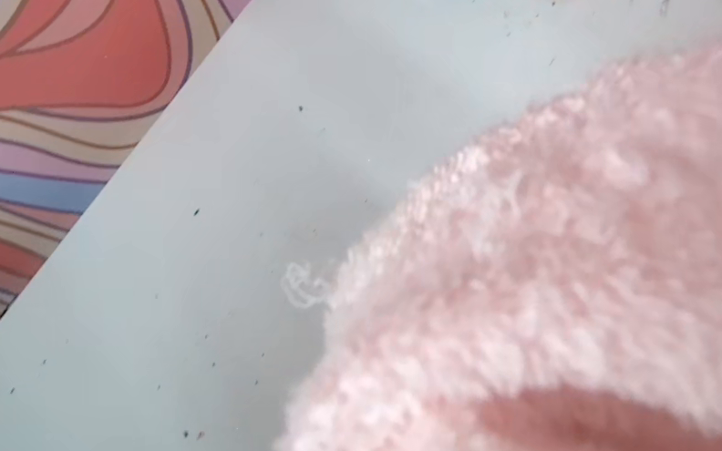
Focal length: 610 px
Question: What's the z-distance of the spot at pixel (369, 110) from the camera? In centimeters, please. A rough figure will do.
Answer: 37 cm

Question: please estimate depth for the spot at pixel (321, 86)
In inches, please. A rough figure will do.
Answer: 16 in

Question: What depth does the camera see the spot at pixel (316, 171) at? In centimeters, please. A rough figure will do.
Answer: 37 cm

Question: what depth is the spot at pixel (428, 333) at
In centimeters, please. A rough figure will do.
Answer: 6 cm

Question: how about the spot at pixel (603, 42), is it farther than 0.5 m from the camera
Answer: no

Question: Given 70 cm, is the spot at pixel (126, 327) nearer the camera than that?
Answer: yes

